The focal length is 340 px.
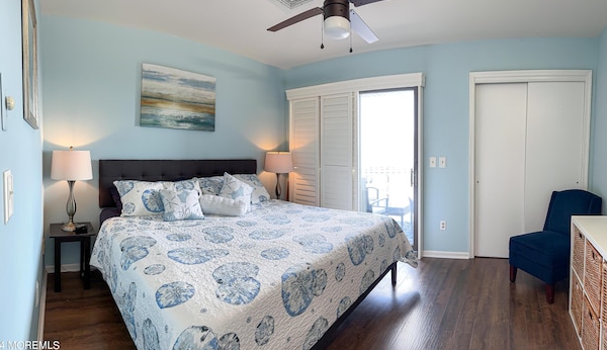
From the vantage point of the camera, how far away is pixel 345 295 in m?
2.16

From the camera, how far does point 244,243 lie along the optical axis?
7.27ft

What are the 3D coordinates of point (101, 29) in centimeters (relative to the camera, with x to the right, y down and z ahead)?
(-195, -140, 326)

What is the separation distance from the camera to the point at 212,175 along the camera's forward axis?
13.3 feet

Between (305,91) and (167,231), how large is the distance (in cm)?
289

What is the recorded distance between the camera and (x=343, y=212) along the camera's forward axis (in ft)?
10.6

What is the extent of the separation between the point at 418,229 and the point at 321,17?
8.36ft

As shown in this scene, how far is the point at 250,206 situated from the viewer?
3.45 m

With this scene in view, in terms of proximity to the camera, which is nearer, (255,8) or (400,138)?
(255,8)

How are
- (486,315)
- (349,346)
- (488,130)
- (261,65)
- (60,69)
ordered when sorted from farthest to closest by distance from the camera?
(261,65) → (488,130) → (60,69) → (486,315) → (349,346)

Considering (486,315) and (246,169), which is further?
(246,169)

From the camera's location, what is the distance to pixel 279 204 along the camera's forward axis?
378 cm

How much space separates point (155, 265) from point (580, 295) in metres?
2.70

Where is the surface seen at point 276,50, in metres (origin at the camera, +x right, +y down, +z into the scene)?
(-0.33, -1.53, 4.17)

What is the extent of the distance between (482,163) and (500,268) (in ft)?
3.80

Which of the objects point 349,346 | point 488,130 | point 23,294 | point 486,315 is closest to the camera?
point 23,294

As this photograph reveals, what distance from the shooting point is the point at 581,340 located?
2.21m

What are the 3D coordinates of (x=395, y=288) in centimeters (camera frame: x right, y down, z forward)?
(82, 102, 308)

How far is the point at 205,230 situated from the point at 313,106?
266 centimetres

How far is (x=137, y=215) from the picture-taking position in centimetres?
295

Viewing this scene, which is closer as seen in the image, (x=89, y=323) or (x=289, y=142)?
(x=89, y=323)

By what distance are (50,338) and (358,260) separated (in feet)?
6.78

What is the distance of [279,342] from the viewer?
5.11ft
